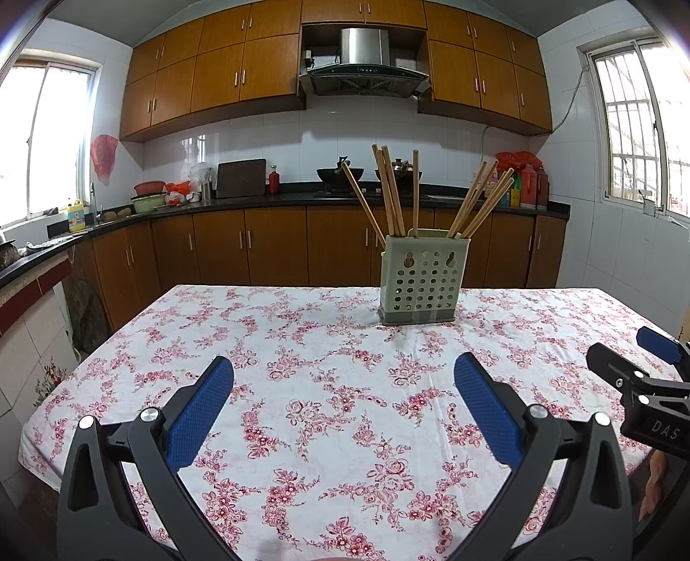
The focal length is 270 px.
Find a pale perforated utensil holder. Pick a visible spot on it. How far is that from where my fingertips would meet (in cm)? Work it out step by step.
Where the fingertips would meet: pixel (343, 349), depth ≈ 13.1 cm
Pale perforated utensil holder: pixel (422, 269), depth ≈ 37.5 cm
Forward = object depth − fingertip depth = 37.5 − 13.1 = 24.4 cm
Right of the fingertips ≈ 11.4 cm
Down from the fingertips ≈ -5.0 cm
Distance = √(forward² + right² + down²) = √(24.4² + 11.4² + (-5.0)²) = 27.4 cm
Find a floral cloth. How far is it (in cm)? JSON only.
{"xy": [343, 442], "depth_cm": 20.3}
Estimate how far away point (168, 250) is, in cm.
150.1
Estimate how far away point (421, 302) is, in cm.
39.7
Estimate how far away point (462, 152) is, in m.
1.821
